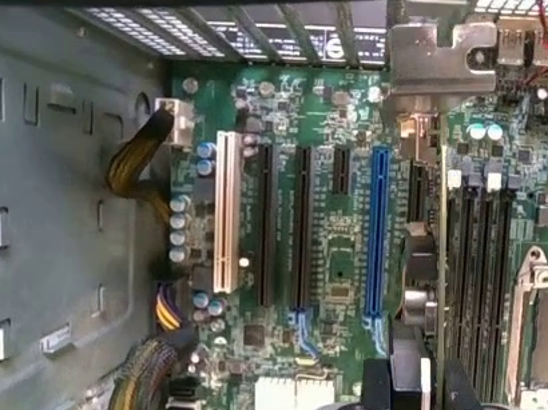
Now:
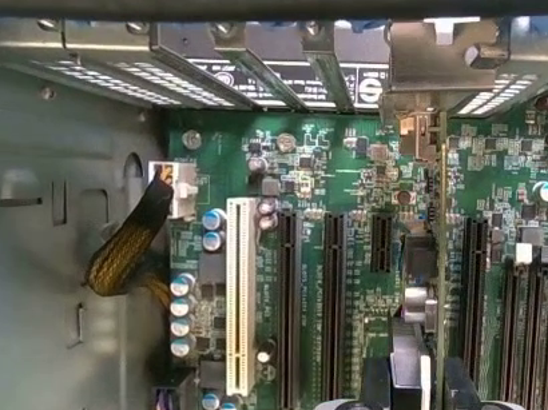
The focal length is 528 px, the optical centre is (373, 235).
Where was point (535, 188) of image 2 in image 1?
[468, 130]
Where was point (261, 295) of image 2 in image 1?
[244, 214]
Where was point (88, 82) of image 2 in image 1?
[112, 25]
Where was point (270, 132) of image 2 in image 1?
[254, 81]
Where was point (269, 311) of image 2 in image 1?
[250, 228]
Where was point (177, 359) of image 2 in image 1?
[174, 265]
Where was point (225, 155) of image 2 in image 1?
[217, 98]
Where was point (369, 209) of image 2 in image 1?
[333, 144]
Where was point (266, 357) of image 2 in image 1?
[246, 262]
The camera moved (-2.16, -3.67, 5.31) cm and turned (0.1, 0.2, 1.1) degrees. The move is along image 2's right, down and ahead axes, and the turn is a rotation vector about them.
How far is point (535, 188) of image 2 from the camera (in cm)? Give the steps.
In image 1: (468, 130)
Lens distortion: small
Corrected for the turn = (468, 130) rotated by (-0.1, -0.2, -1.1) degrees = (464, 129)
Shift in x = 464 - 535 = -71 px
Pixels from centre = 464 - 373 = 91 px
Depth = (focal length * move right - pixels from centre * move ahead) / shift = (528 * (-2.16) - 91 * 5.31) / (-71) = (-1140.48 - 483.21) / (-71) = -1623.69 / (-71) = 22.9 cm
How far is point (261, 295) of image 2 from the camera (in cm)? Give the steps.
In image 1: (244, 214)
Lens distortion: small
Corrected for the turn = (244, 214) rotated by (-0.1, -0.2, -1.1) degrees = (242, 217)
Shift in y = 217 - 295 = -78 px
Pixels from centre = 217 - 235 = -18 px
Depth = (focal length * move down - pixels from centre * move ahead) / shift = (528 * (-3.67) - (-18) * 5.31) / (-78) = (-1937.76 - (-95.58)) / (-78) = -1842.18 / (-78) = 23.6 cm
